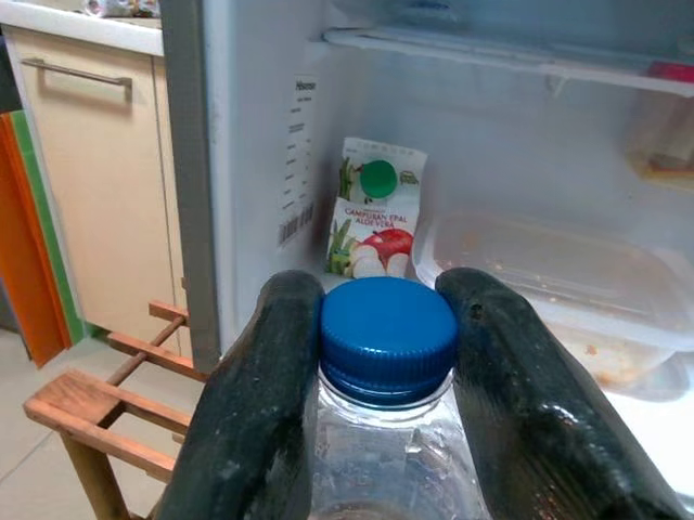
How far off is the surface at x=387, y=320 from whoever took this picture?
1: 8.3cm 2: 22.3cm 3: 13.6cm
1: 8.3cm
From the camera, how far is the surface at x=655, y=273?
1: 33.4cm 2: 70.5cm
1: 33.4cm
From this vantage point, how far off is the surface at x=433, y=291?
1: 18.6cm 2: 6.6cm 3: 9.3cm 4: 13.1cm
3: 9.3cm
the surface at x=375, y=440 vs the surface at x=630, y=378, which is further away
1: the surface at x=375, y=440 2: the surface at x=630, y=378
2: the surface at x=630, y=378
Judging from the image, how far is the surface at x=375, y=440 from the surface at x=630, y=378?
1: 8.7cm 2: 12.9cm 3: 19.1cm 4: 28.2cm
4: 28.2cm
